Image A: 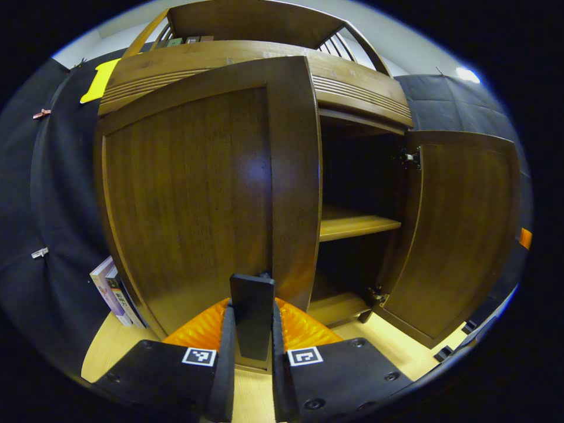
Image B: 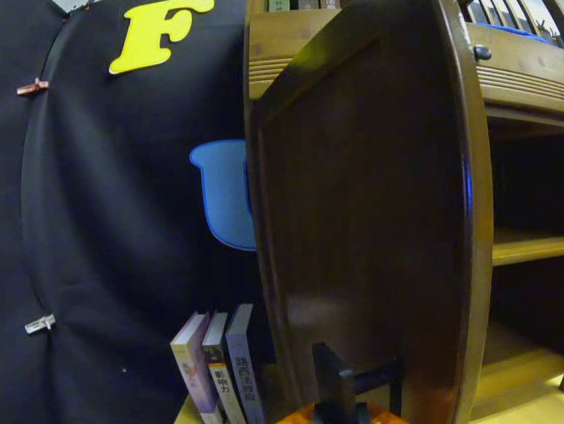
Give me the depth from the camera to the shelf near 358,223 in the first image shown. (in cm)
About 37.3 centimeters.
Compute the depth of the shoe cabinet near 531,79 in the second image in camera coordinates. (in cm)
About 30.7 centimeters.
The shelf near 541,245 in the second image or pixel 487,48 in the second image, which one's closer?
Pixel 487,48 in the second image.
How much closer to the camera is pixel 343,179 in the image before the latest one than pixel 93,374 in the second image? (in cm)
15.8 centimeters.
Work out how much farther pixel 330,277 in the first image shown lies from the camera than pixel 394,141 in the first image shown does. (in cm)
About 28.6 centimeters.
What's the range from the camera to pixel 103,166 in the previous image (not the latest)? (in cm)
About 14.2 centimeters.
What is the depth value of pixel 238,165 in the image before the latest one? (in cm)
About 12.5 centimeters.
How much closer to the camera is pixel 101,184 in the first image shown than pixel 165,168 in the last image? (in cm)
59.0 centimeters.
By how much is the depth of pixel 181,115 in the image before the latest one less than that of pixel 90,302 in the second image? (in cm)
61.8 centimeters.
